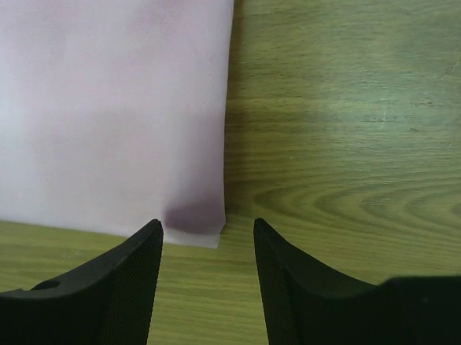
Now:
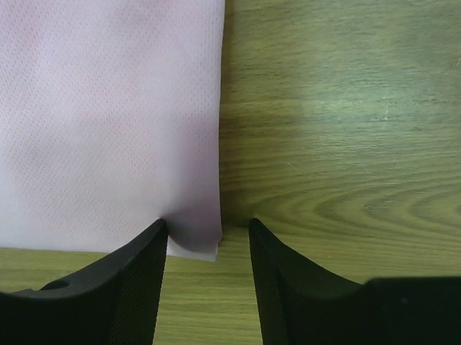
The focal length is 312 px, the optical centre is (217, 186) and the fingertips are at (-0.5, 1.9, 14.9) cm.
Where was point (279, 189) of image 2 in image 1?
[282, 181]
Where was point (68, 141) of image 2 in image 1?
[86, 129]
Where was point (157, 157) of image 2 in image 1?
[166, 147]
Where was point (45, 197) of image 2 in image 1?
[62, 179]
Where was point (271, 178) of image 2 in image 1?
[274, 171]
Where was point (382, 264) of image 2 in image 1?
[379, 260]
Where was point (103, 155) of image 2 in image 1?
[116, 143]
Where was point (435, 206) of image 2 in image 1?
[430, 205]
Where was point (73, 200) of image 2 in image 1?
[87, 184]
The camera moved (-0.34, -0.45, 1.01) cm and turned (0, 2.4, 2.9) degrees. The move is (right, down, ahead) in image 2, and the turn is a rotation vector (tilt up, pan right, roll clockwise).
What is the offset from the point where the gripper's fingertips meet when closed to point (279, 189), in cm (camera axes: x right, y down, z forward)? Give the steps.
In image 1: (282, 181)
Lens distortion: small
Without the rotation = (282, 181) rotated by (0, -2.4, -2.9) degrees = (268, 178)
Disparity in x = 268 − 279 = -11 px
Pixels from centre = 268 − 217 = 51 px
Depth = (focal length × move right − pixels from centre × move ahead) ÷ disparity = (312 × (-0.34) − 51 × 1.01) ÷ (-11) = (-106.08 − 51.51) ÷ (-11) = -157.59 ÷ (-11) = 14.3 cm
Right of the camera = (x − centre x) × depth ÷ focal length = (279 − 217) × 14.3 ÷ 312 = 2.8 cm
Down from the camera = (y − centre y) × depth ÷ focal length = (189 − 186) × 14.3 ÷ 312 = 0.1 cm
From the fingertips = (right, down, depth) − fingertips = (2.8, 0.1, 14.3) − (-0.5, 1.9, 14.9) = (3.3, -1.8, -0.6) cm
Between the fingers? maybe
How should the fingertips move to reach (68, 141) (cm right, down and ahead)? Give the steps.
In image 1: (86, 129)
Lens distortion: small
Without the rotation = (86, 129) rotated by (0, -2.4, -2.9) degrees = (68, 135)
Disparity in y = 135 − 141 = -6 px, too small to triangulate
Estimated depth ≈ 13.3 cm
Right of the camera = (x − centre x) × depth ÷ focal length = (68 − 217) × 13.3 ÷ 312 = -6.4 cm
Down from the camera = (y − centre y) × depth ÷ focal length = (141 − 186) × 13.3 ÷ 312 = -1.9 cm
From the fingertips = (right, down, depth) − fingertips = (-6.4, -1.9, 13.3) − (-0.5, 1.9, 14.9) = (-5.9, -3.8, -1.6) cm
Between the fingers? no
